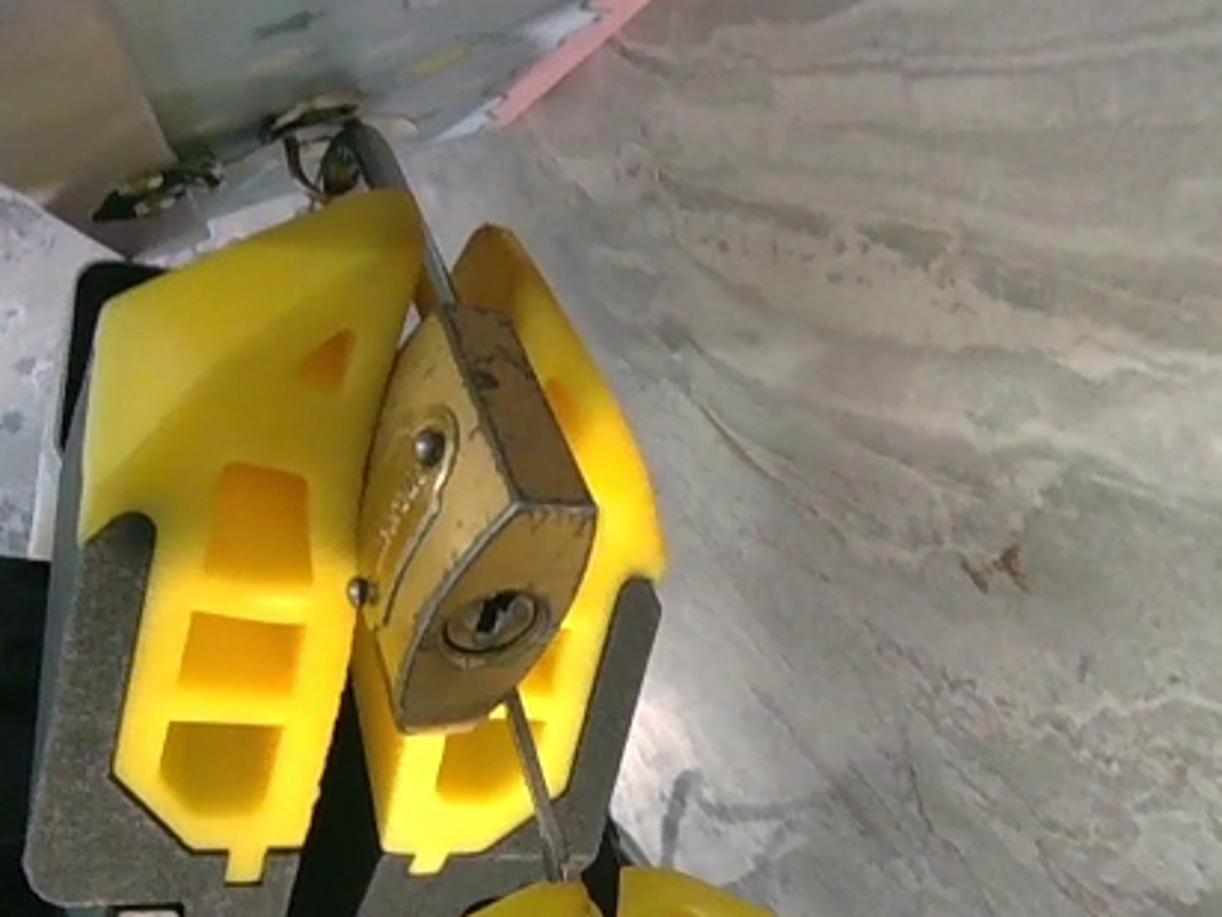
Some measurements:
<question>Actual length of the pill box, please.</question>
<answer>Not found</answer>
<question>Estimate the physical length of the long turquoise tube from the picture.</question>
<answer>Not found</answer>
<question>What's the overall length of the padlock?</question>
<answer>About 37 mm</answer>
